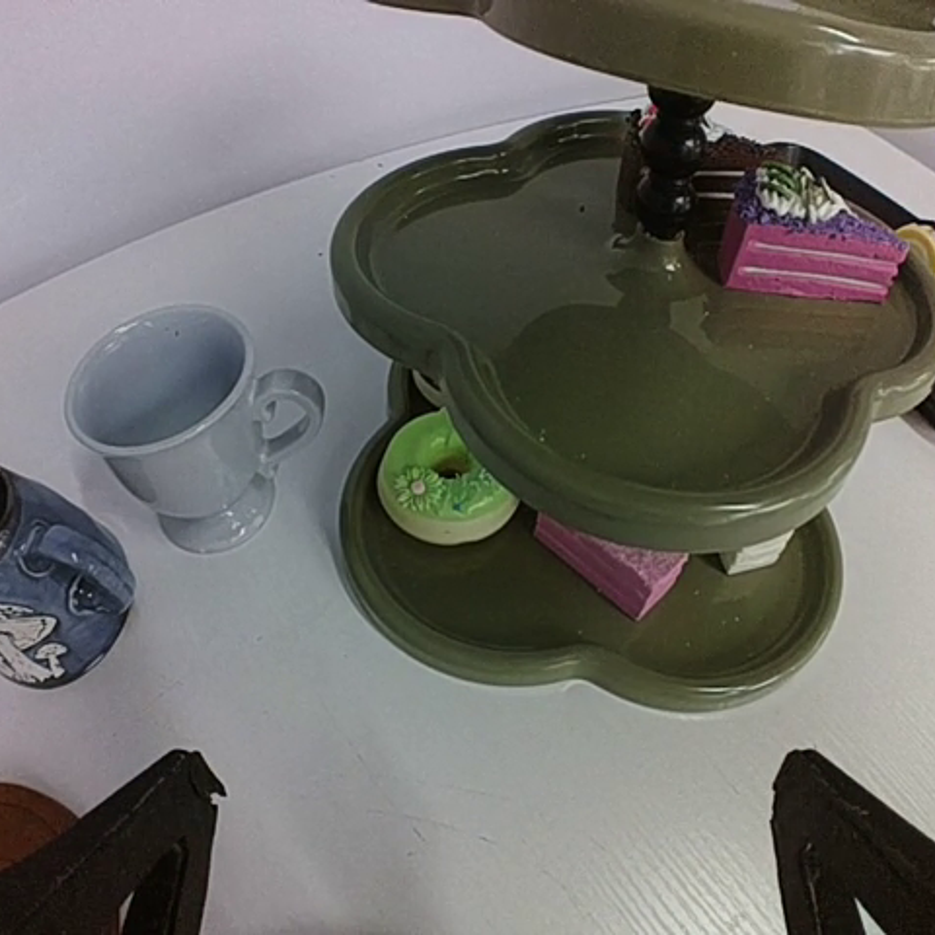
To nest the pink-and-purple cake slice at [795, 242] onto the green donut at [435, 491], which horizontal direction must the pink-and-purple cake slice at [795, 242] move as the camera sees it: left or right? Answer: left
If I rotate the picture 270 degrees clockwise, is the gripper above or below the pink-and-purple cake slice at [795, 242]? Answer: below
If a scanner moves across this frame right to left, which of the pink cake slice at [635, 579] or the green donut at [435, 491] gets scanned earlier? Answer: the pink cake slice
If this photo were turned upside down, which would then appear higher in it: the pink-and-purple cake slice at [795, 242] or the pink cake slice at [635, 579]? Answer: the pink cake slice
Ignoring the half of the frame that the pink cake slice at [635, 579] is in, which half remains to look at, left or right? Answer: left
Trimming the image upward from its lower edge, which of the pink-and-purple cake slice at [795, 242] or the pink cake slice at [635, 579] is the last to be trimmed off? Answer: the pink-and-purple cake slice
